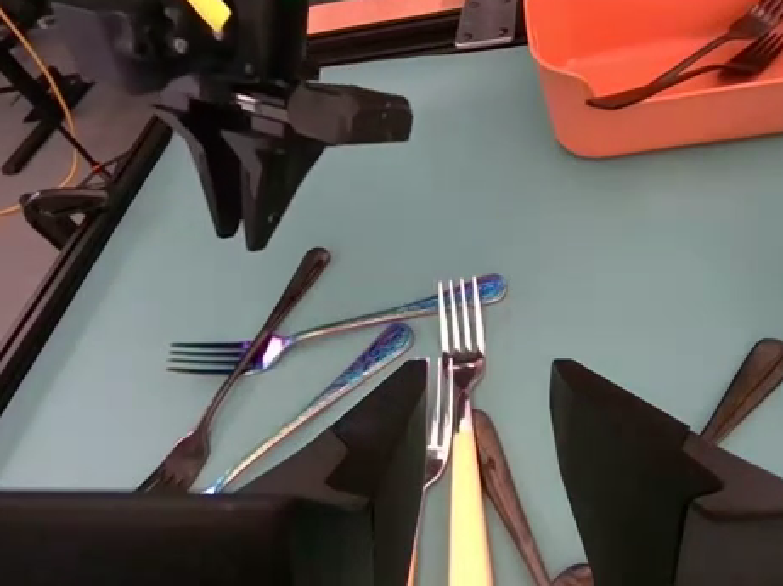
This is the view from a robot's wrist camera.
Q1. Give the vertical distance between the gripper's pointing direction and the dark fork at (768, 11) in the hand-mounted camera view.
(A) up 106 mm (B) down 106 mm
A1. A

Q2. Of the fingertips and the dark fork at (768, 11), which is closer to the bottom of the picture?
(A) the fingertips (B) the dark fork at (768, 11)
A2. A

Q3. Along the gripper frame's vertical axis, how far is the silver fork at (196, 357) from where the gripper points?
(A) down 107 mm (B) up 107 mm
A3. A

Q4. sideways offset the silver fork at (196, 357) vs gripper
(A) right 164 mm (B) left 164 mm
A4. B

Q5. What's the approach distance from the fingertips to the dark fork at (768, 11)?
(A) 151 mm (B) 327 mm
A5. B

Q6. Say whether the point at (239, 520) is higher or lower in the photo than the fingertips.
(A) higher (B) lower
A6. B

